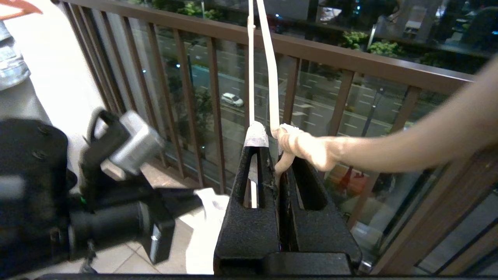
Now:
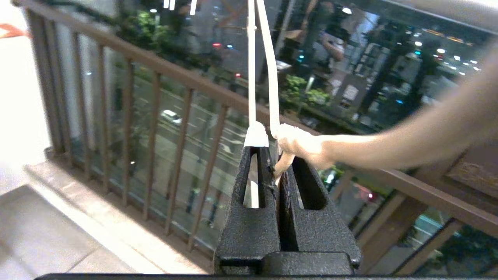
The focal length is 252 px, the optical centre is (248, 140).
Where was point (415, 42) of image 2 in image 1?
out of view
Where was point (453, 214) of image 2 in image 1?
out of view
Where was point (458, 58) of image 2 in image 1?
out of view
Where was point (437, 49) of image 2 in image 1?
out of view
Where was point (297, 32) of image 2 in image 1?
out of view
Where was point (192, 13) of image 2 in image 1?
out of view
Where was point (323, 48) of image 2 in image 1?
out of view
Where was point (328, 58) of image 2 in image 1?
out of view
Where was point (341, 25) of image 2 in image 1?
out of view
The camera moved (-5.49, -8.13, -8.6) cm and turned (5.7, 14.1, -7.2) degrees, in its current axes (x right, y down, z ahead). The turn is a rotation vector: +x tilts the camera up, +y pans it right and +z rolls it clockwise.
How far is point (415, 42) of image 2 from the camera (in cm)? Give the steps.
Same point in image 1: out of view, so can't triangulate
Depth by eye ≈ 50.1 cm
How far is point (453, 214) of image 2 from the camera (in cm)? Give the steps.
Same point in image 1: out of view, so can't triangulate
Depth by eye ≈ 51.9 cm
